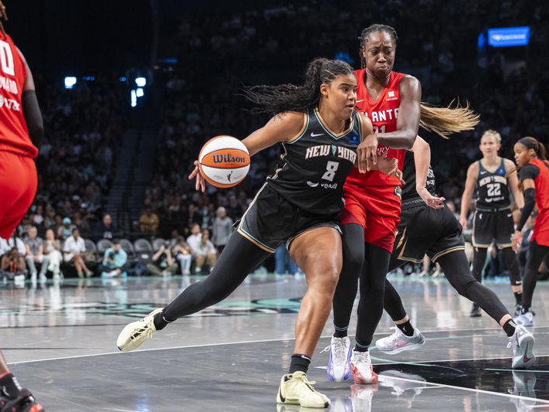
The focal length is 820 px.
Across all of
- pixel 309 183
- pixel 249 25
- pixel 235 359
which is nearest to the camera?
pixel 309 183

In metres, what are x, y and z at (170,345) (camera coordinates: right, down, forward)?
(-0.86, 1.15, 6.82)

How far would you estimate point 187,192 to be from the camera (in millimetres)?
23755

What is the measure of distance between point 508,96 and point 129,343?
20.6 m

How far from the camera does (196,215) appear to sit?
69.9ft

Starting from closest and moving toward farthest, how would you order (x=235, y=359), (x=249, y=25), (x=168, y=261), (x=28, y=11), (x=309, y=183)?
1. (x=309, y=183)
2. (x=235, y=359)
3. (x=168, y=261)
4. (x=28, y=11)
5. (x=249, y=25)

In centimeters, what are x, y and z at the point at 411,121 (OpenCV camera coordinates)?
(86, -53, 515)

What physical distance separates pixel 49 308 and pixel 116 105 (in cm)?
1694

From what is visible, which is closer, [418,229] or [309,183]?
[309,183]

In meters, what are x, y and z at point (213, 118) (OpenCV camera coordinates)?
(-1.96, -2.80, 26.45)

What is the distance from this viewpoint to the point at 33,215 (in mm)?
20019

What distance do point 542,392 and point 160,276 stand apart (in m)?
15.2

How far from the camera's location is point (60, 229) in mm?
18677

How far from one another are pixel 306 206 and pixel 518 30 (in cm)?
2265

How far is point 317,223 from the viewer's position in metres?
4.81

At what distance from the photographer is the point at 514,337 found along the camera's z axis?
5.59 m

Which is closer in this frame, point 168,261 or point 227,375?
point 227,375

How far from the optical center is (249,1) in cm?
2961

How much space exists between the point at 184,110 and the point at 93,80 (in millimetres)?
3081

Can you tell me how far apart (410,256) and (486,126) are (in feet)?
58.9

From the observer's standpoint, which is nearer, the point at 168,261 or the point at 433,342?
the point at 433,342

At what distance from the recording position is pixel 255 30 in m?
28.5

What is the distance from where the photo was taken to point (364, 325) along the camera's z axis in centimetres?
530
